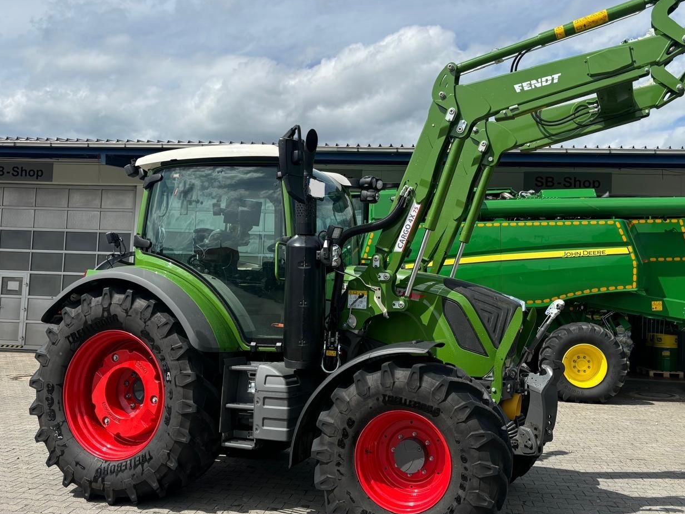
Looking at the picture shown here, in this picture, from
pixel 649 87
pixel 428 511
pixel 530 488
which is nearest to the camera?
pixel 428 511

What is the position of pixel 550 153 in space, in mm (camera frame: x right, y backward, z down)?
(4091, -12317, -2037)

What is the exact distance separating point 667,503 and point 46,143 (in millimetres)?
13140

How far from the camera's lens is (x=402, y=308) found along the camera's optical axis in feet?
14.0

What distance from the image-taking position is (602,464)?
5823 mm

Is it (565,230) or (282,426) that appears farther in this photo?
(565,230)

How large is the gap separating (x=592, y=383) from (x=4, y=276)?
42.8 ft

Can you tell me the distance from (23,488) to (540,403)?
378 centimetres

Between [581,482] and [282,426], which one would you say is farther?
[581,482]

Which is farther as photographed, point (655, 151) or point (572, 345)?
point (655, 151)

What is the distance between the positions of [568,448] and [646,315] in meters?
4.36

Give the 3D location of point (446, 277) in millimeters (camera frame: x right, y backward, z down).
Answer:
(753, -4572, 151)

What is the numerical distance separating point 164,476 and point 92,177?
11891 mm

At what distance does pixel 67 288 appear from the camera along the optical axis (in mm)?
4782

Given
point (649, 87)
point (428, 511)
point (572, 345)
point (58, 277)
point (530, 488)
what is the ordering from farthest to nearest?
1. point (58, 277)
2. point (572, 345)
3. point (530, 488)
4. point (649, 87)
5. point (428, 511)

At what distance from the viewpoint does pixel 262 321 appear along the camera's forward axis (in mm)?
4574

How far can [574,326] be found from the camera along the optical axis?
385 inches

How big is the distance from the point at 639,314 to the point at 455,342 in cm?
708

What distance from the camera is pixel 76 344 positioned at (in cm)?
466

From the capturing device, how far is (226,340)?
4.47 meters

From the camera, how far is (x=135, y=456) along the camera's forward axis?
4349 mm

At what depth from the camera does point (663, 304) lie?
9.85m

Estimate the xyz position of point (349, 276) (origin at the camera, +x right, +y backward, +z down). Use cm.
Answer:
(5, -440, 13)
